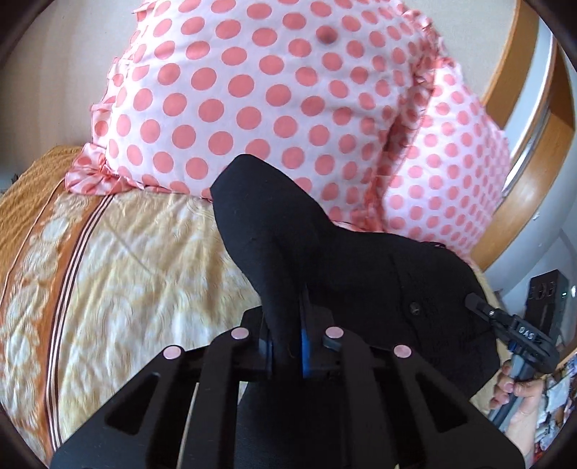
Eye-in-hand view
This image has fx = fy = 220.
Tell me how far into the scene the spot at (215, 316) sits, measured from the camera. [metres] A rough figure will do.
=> 0.18m
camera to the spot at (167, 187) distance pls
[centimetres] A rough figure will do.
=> 25cm
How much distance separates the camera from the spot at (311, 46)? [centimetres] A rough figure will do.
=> 20cm
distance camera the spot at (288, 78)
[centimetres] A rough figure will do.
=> 21cm
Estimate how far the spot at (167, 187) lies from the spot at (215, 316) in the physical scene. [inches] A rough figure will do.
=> 7in
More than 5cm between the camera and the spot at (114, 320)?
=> Yes
